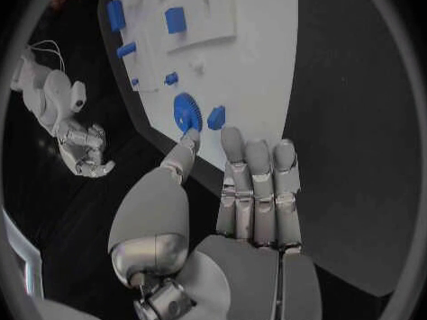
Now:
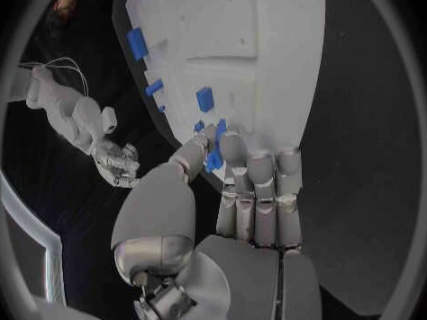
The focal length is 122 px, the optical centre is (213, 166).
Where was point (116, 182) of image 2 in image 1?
[79, 169]
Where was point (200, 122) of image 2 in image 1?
[172, 73]
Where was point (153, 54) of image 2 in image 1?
[130, 21]
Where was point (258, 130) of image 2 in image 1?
[242, 40]
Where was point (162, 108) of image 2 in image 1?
[135, 81]
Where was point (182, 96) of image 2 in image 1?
[154, 53]
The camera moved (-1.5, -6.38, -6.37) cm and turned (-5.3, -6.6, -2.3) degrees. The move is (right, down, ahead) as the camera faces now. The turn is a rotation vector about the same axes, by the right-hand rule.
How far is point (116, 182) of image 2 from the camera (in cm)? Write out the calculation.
Same point in image 1: (79, 169)
Lens distortion: too large to triangulate
Estimated depth ≈ 27.1 cm
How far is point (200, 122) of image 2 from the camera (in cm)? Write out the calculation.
Same point in image 1: (172, 73)
Lens distortion: too large to triangulate
Estimated depth ≈ 21.4 cm
